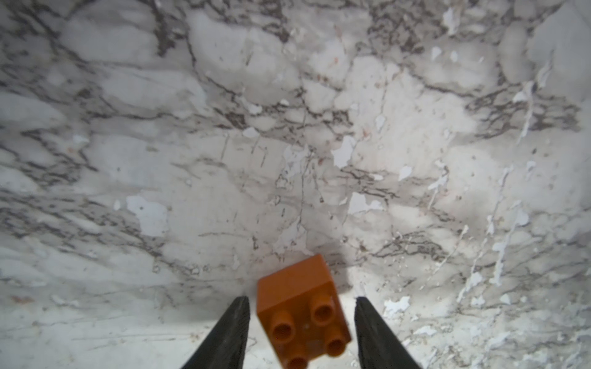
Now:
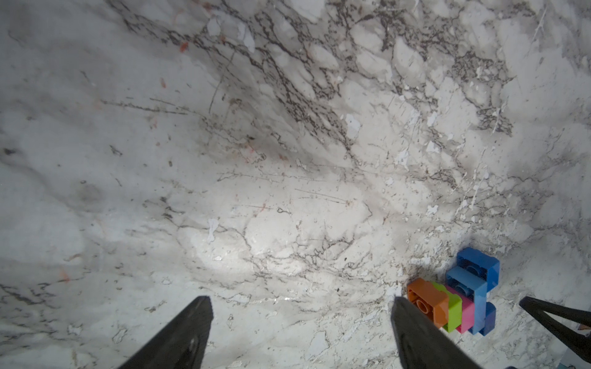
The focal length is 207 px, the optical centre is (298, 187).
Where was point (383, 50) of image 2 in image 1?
[164, 52]
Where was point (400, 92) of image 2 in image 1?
[241, 124]
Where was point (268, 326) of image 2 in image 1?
out of view
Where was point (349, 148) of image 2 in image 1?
[158, 252]
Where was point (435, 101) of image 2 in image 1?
[341, 115]
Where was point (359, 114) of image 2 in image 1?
[156, 190]
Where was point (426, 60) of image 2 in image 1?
[288, 39]
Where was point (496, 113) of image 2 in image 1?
[522, 95]
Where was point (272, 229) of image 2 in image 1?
out of view
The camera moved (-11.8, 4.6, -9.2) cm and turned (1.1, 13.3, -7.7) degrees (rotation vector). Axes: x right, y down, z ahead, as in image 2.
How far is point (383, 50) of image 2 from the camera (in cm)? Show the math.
In image 1: (164, 52)
Lens distortion: small, but non-square pixels can throw off triangulation
Estimated depth: about 15.2 cm
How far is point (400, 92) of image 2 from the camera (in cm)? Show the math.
In image 1: (241, 124)
Lens distortion: small
With the camera's turn undone = (241, 124) rotated by (-1.1, -13.3, 7.7) degrees = (195, 112)
Parallax in x = 195 - 400 = -205 px
Pixels from centre = 195 - 298 = -103 px
Depth = (focal length * move right - pixels from centre * move ahead) / parallax = (207 * (-11.8) - (-103) * (-9.2)) / (-205) = (-2442.6 - 947.6) / (-205) = -3390.2 / (-205) = 16.5 cm
